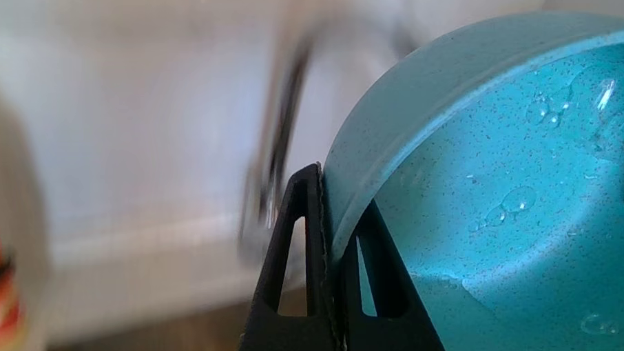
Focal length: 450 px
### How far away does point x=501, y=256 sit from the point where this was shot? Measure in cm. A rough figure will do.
17 cm

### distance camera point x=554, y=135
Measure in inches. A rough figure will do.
6 in

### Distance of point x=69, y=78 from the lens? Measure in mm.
417 mm

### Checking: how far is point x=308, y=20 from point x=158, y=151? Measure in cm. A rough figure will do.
22 cm

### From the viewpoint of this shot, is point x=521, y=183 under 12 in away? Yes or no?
yes

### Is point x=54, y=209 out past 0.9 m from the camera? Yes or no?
no

